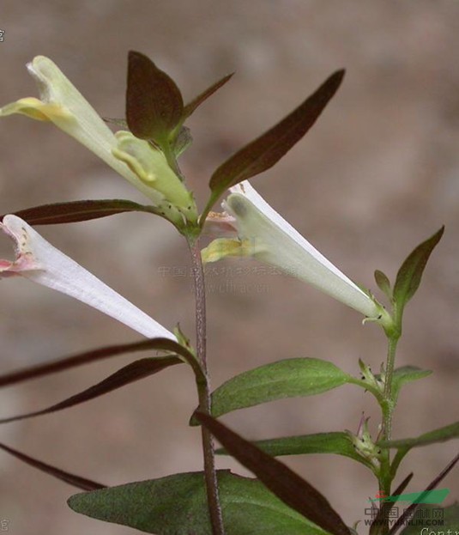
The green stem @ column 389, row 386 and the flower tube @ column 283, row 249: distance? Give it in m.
Approximately 0.02 m.
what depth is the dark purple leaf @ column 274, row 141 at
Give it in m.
It's roughly 0.12 m from the lens.
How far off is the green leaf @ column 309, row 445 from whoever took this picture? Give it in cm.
Roughly 13 cm from the viewpoint.
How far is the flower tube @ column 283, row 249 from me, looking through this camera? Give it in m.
Depth: 0.13 m.
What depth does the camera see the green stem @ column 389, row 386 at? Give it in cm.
13 cm, roughly.
